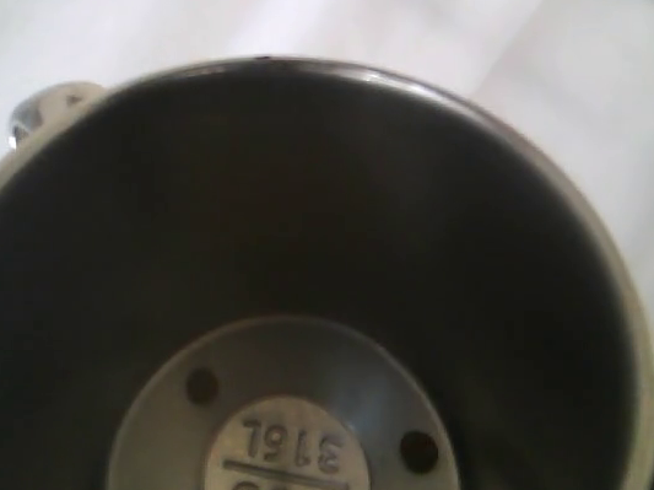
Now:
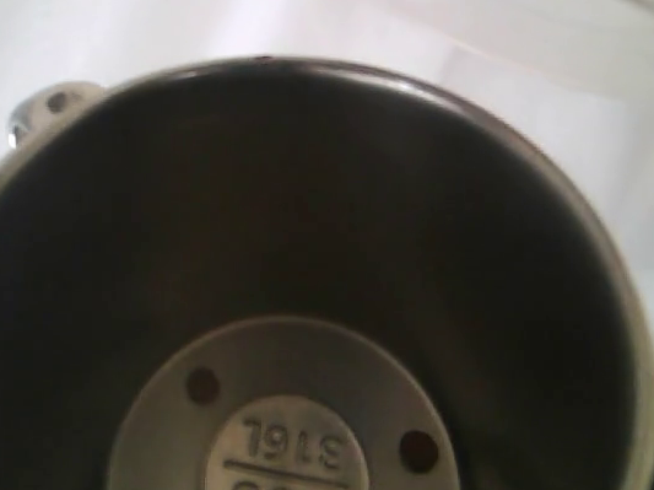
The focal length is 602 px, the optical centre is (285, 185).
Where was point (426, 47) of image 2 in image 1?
[452, 70]
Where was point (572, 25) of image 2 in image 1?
[602, 72]
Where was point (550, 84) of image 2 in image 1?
[573, 128]
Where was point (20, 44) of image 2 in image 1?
[42, 0]
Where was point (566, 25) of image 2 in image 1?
[596, 70]
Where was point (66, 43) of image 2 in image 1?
[89, 7]
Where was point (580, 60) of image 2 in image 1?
[607, 109]
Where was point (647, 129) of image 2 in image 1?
out of view
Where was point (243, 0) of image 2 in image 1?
out of view
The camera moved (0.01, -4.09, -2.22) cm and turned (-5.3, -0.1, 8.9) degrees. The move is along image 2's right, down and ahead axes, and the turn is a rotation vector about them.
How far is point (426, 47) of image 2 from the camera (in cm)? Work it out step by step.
Match in image 1: (452, 70)
Lens distortion: small
With the camera's turn undone = (452, 70) rotated by (5.3, 0.1, -8.9) degrees = (433, -14)
Parallax in y = -14 − 47 = -61 px
Pixels from centre = -14 − 185 = -199 px
Depth = (focal length × move down − pixels from centre × move ahead) ÷ parallax = (602 × (-4.09) − (-199) × (-2.22)) ÷ (-61) = (-2462.18 − 441.78) ÷ (-61) = -2903.96 ÷ (-61) = 47.6 cm
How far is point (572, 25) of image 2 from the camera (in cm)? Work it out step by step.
Match in image 1: (602, 72)
Lens distortion: small
With the camera's turn undone = (602, 72) rotated by (5.3, 0.1, -8.9) degrees = (585, -36)
Parallax in y = -36 − 25 = -61 px
Pixels from centre = -36 − 185 = -221 px
Depth = (focal length × move down − pixels from centre × move ahead) ÷ parallax = (602 × (-4.09) − (-221) × (-2.22)) ÷ (-61) = (-2462.18 − 490.62) ÷ (-61) = -2952.8 ÷ (-61) = 48.4 cm
